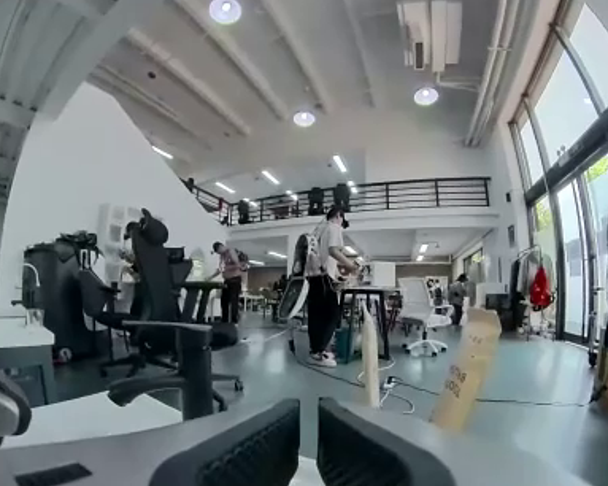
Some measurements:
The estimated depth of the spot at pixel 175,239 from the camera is 13.7 feet.
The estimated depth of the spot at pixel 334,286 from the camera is 7.4 feet.
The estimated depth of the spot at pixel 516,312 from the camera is 10.8 feet.
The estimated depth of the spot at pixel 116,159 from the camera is 10.2 feet.
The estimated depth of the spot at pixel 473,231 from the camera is 18.6 feet.
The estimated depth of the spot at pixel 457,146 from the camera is 18.5 feet.
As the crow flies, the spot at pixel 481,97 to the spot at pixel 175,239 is 21.8 feet.
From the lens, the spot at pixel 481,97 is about 13.0 feet away.
